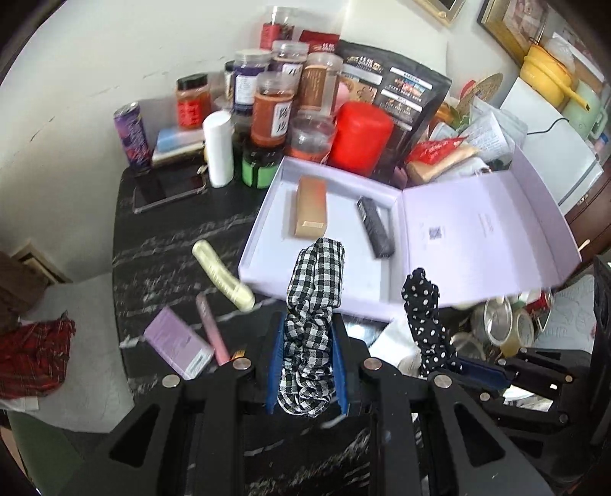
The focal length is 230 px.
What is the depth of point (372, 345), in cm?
29.9
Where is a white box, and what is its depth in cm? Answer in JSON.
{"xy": [484, 236], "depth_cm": 25.3}
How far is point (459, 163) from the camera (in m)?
0.38
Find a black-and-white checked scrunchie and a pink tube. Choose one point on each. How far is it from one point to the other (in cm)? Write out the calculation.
Black-and-white checked scrunchie: pixel (306, 390), depth ≈ 9.9 cm
Pink tube: pixel (215, 340), depth ≈ 26.1 cm
Gap across the image ≈ 11.7 cm
Depth gap = 26.1 - 9.9 = 16.2 cm
Total distance = √(gap across the image² + depth gap²) = √(11.7² + 16.2²) = 20.0 cm
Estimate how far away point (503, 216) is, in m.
0.25
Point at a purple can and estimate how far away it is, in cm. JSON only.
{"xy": [128, 119], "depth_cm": 28.1}
